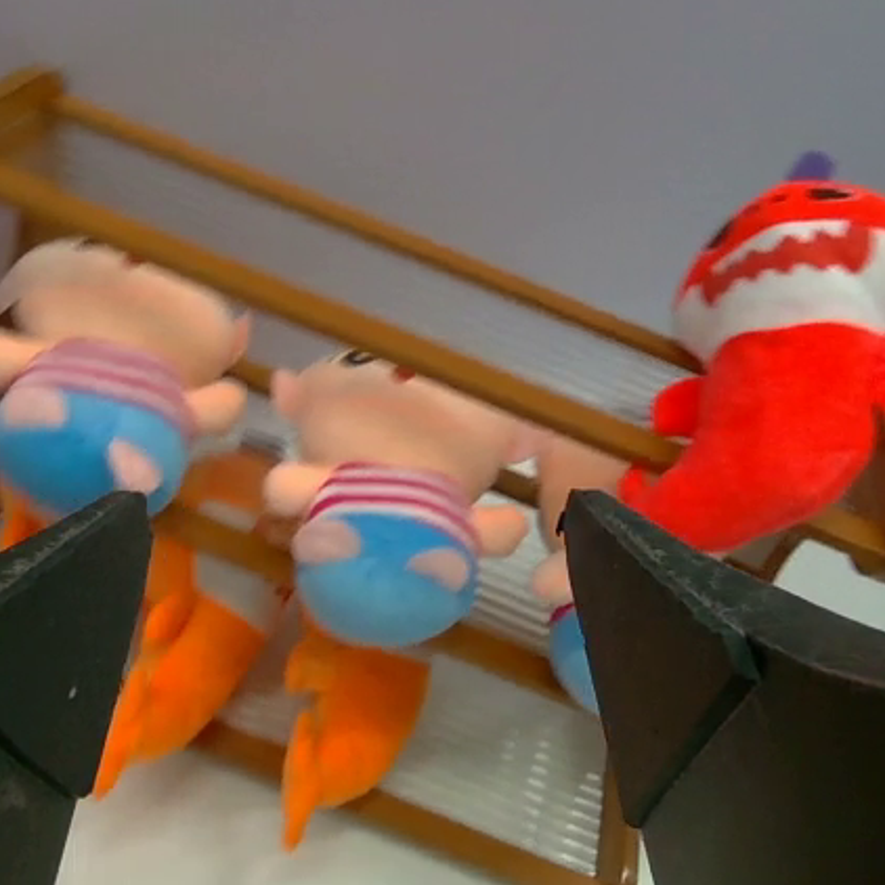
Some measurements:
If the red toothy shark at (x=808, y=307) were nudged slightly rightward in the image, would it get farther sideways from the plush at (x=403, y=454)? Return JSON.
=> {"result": "yes"}
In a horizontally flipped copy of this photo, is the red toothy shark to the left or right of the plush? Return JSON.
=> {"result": "left"}
